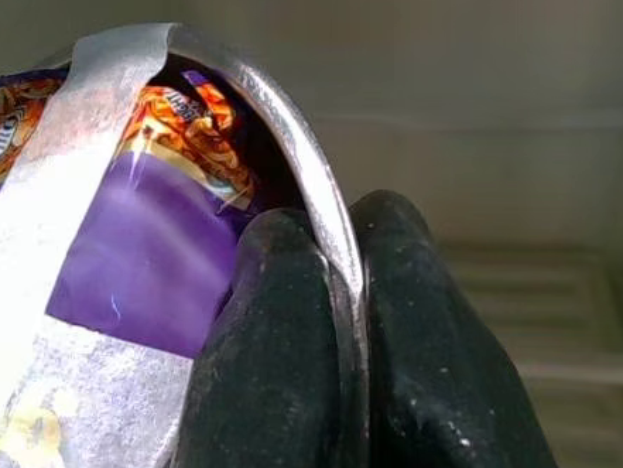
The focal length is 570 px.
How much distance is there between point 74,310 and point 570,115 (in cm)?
37.1

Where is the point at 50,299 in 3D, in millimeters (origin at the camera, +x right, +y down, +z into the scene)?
(-44, 11, 95)

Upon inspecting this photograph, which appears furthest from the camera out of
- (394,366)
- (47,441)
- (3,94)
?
(3,94)

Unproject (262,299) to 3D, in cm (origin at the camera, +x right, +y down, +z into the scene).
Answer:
(-0.6, 0.8, 6.8)

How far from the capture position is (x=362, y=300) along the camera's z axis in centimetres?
7.3

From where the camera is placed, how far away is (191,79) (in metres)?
0.107

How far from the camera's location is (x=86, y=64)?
118 mm

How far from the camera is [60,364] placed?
93 millimetres

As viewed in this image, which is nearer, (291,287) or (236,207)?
(291,287)

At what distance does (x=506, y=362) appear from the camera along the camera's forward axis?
0.064 meters

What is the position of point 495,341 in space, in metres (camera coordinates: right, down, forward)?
(0.021, 0.012, 0.066)

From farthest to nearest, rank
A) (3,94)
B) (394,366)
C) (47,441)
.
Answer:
(3,94) → (47,441) → (394,366)

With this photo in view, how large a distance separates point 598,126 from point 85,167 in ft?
1.220

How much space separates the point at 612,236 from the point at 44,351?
444 mm

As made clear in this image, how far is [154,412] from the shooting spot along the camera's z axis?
92 millimetres

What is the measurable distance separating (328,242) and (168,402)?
3.9cm

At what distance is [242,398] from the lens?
2.30 inches

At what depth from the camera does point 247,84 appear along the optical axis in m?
0.099

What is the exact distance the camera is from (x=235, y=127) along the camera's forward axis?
10.8 cm

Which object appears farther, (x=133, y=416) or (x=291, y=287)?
(x=133, y=416)

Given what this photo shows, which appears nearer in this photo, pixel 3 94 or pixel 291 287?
pixel 291 287

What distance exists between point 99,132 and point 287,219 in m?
0.044
